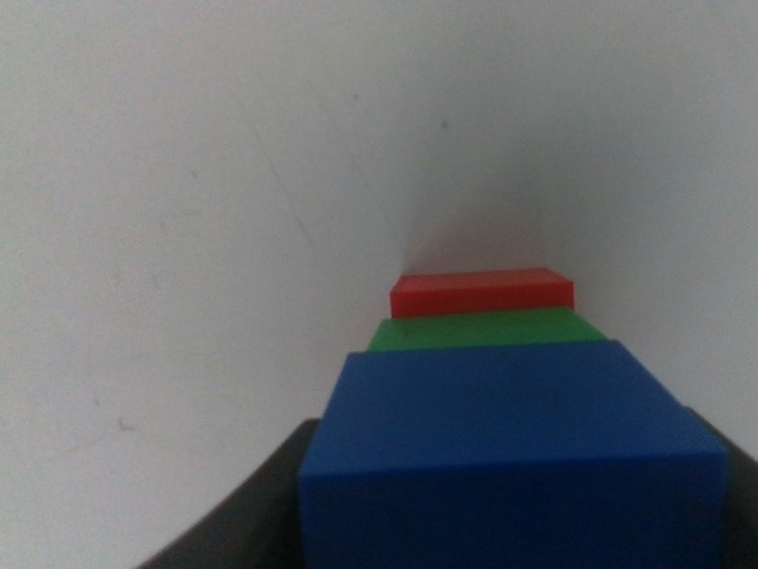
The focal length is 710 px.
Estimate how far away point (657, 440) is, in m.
0.102
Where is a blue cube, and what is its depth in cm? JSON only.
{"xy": [510, 455], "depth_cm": 9.7}
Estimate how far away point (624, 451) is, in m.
0.099
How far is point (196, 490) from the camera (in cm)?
24.9
